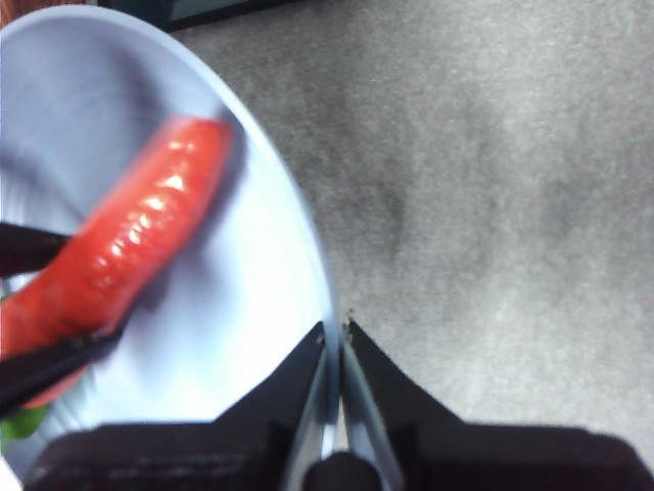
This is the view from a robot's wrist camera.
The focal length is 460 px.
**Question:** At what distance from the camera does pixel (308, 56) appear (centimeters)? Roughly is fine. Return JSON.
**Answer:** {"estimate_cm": 22}

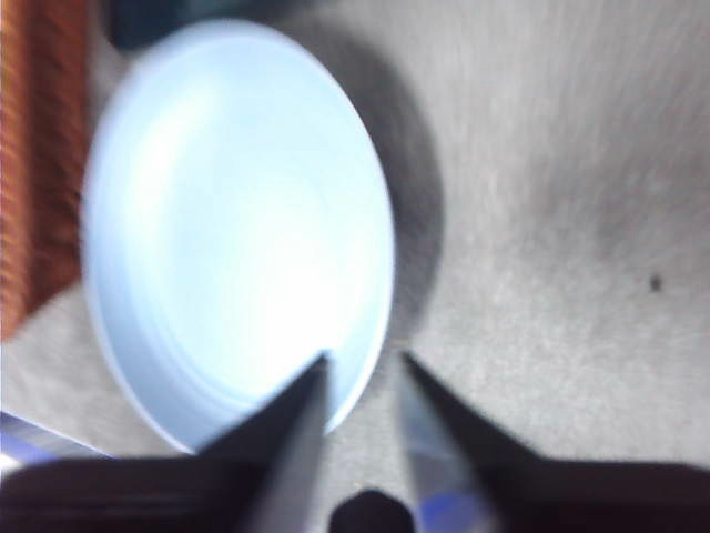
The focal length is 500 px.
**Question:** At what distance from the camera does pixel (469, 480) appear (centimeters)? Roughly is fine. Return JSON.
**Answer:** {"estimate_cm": 7}

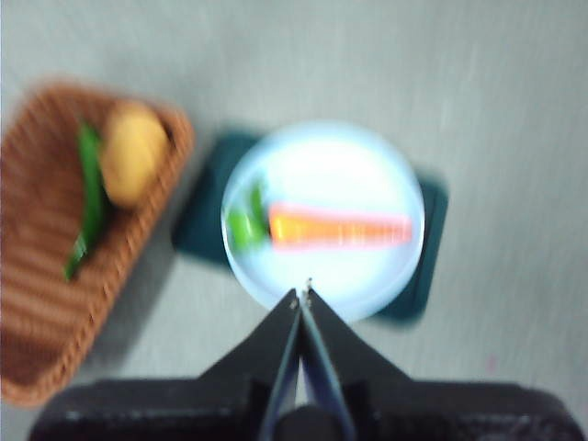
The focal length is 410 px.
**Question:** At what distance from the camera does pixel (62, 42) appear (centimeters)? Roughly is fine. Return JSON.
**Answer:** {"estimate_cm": 57}

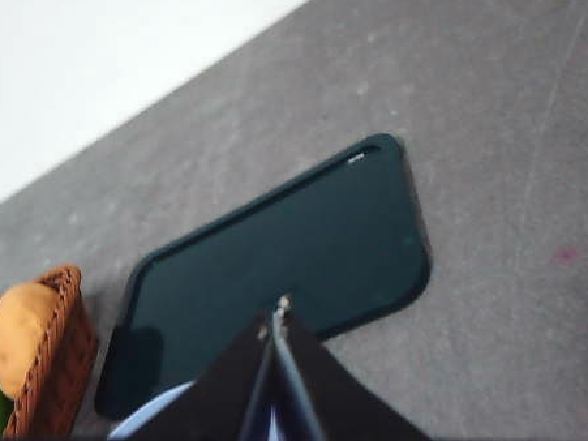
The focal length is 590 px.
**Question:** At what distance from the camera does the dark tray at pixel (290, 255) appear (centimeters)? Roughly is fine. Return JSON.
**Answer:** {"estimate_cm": 42}

